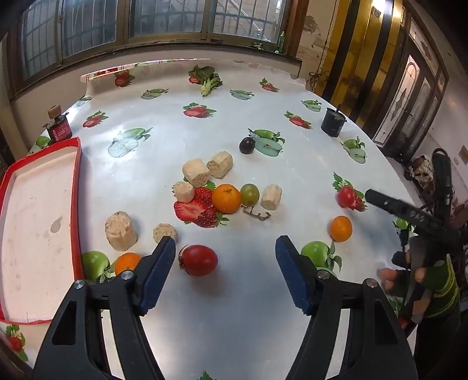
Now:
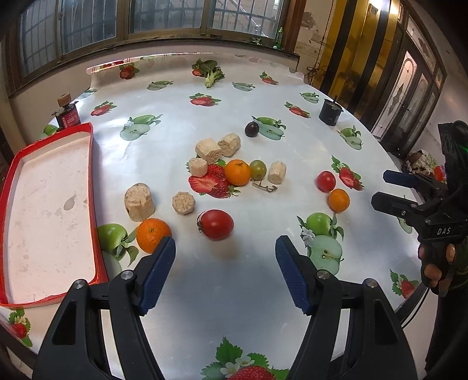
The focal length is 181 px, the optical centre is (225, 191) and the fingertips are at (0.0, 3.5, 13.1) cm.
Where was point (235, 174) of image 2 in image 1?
[222, 202]
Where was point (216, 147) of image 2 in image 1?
[203, 170]
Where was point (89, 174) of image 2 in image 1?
[73, 197]
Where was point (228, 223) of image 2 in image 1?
[212, 260]
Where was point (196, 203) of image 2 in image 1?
[179, 234]
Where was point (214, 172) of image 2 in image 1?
[202, 197]
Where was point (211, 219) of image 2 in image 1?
[193, 255]
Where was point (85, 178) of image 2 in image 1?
[71, 200]
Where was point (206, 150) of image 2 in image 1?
[193, 174]
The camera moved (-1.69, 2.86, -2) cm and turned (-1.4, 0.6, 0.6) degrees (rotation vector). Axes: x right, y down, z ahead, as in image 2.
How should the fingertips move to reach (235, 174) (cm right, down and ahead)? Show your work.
Match in image 1: (222, 202)
Lens distortion: small
With the camera's turn undone = (222, 202) rotated by (1.4, -0.6, -0.6) degrees = (220, 198)
Shift in y = 198 - 174 = 24 px
Pixels from centre = 198 - 191 = 7 px
Depth = (focal length * move down - pixels from centre * move ahead) / shift = (181 * 2.86 - 7 * (-2)) / 24 = (517.66 - (-14)) / 24 = 531.66 / 24 = 22.2 cm
Right of the camera = (x - centre x) * depth / focal length = (235 - 225) * 22.2 / 181 = 1.2 cm
Down from the camera = (y - centre y) * depth / focal length = (174 - 191) * 22.2 / 181 = -2.1 cm
From the fingertips = (right, down, depth) - fingertips = (1.2, -2.1, 22.2) - (0.0, 3.5, 13.1) = (1.2, -5.6, 9.1) cm
Between the fingers? no
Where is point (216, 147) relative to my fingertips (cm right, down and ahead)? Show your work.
Match in image 1: (203, 170)
Lens distortion: small
With the camera's turn undone = (203, 170) rotated by (1.4, -0.6, -0.6) degrees = (201, 166)
Shift in y = 166 - 147 = 19 px
Pixels from centre = 166 - 191 = -25 px
Depth = (focal length * move down - pixels from centre * move ahead) / shift = (181 * 2.86 - (-25) * (-2)) / 19 = (517.66 - 50) / 19 = 467.66 / 19 = 24.6 cm
Right of the camera = (x - centre x) * depth / focal length = (216 - 225) * 24.6 / 181 = -1.2 cm
Down from the camera = (y - centre y) * depth / focal length = (147 - 191) * 24.6 / 181 = -6.0 cm
From the fingertips = (right, down, depth) - fingertips = (-1.2, -6.0, 24.6) - (0.0, 3.5, 13.1) = (-1.2, -9.5, 11.5) cm
Between the fingers? no
